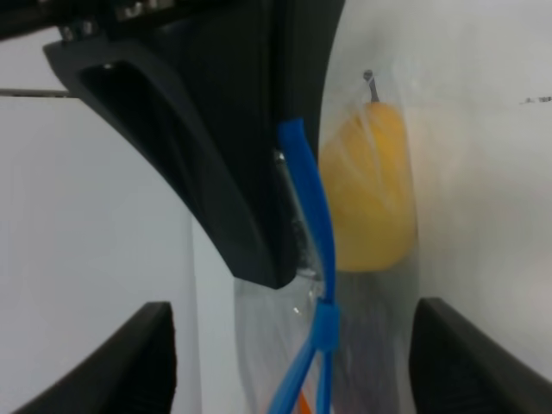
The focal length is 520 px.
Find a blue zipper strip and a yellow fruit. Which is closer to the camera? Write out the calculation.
Blue zipper strip: at (311, 216), depth ~ 11.8 cm
Yellow fruit: at (371, 197), depth ~ 23.6 cm
Comparison: 11.8 < 23.6
Answer: blue zipper strip
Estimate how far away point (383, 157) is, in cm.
24.3
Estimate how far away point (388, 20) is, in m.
0.277
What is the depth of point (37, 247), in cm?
46.8
